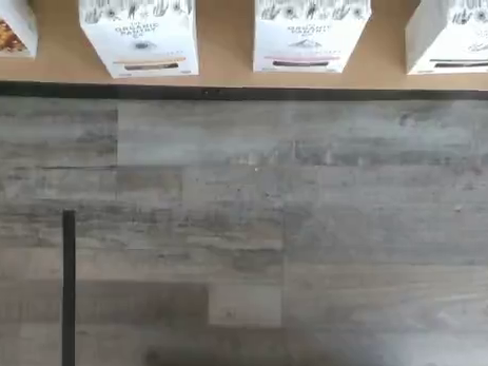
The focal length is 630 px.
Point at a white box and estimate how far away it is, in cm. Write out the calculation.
Pixel: (141, 37)
Edges: (89, 39), (195, 39)
Span in the image = 195 − 89 = 106 px
Real span ≈ 12.3 cm
Distance = focal length × real span / span in the image = 630 × 12.3 / 106 = 73.1 cm
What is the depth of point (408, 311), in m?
0.913
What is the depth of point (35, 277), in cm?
94.8
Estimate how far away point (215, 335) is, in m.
0.927
